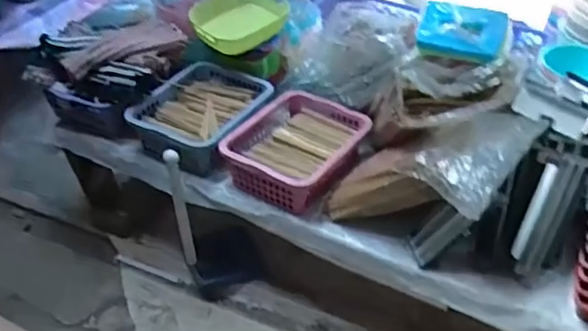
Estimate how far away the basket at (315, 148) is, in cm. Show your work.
Endpoints: (246, 193), (336, 103)
Real size ≈ 37.7 cm
Size in pixels = √((336 − 246)² + (193 − 103)²) = 127 px
Focal length ≈ 560 px
Distance from the camera = focal length × real size / size in pixels = 560 × 37.7 / 127 = 166.2 cm
